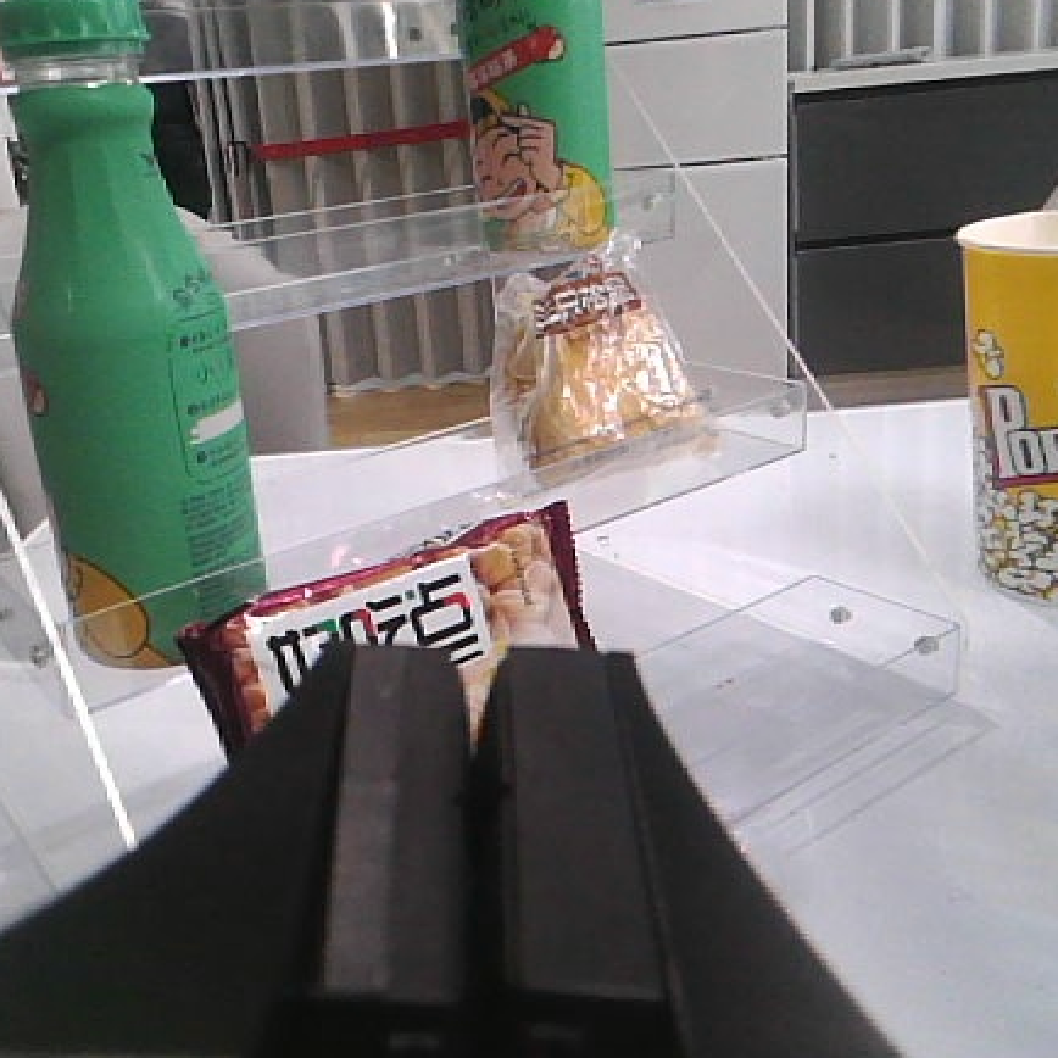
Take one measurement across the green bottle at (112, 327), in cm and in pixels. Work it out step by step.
Actual size ≈ 6.5 cm
Edges: (12, 345), (228, 307)
Size in the image = √((228 - 12)² + (345 - 307)²) = 219 px
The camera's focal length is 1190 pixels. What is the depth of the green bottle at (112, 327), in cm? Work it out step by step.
Distance = focal length · actual size / size in the image = 1190 · 6.5 / 219 = 35.3 cm
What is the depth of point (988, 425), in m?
0.59
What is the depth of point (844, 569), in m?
0.66
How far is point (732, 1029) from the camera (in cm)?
6.9
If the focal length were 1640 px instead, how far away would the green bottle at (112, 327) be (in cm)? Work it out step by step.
Distance = focal length · actual size / size in the image = 1640 · 6.5 / 219 = 48.7 cm
